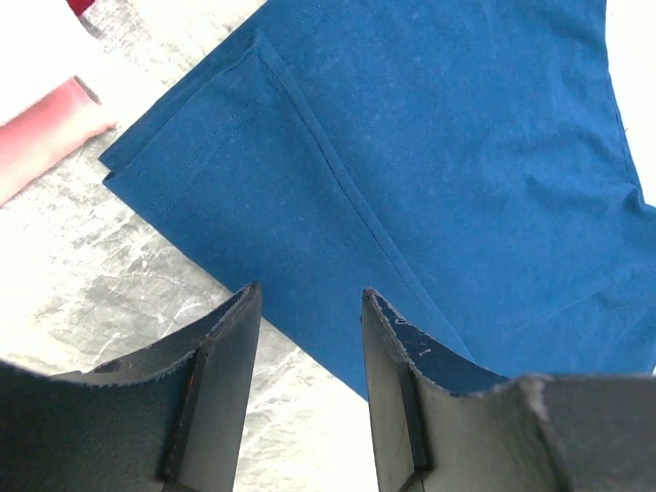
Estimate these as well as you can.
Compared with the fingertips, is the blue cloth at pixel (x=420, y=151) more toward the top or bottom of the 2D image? top
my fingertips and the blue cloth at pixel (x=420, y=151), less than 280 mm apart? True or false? true
